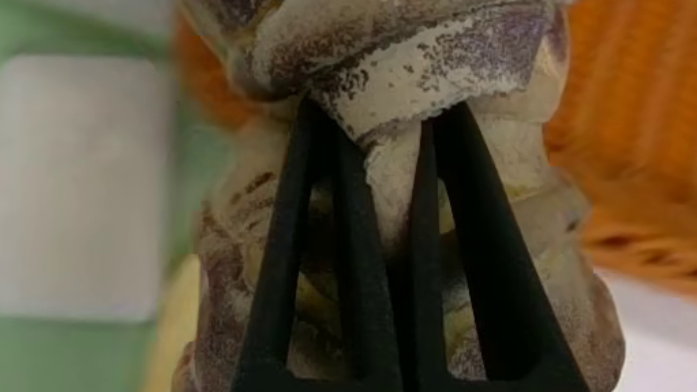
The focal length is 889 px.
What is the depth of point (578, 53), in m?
0.323
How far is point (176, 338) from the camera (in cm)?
29.9
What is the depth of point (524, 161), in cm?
11.2
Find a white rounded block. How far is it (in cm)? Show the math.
Position in the image: (78, 190)
Edges: (64, 320), (84, 55)
Span in the image = sqrt((84 - 64)**2 + (320 - 55)**2) = 266 px
True span ~ 8.5 cm
Distance = focal length * true span / span in the image = 889 * 8.5 / 266 = 28.4 cm
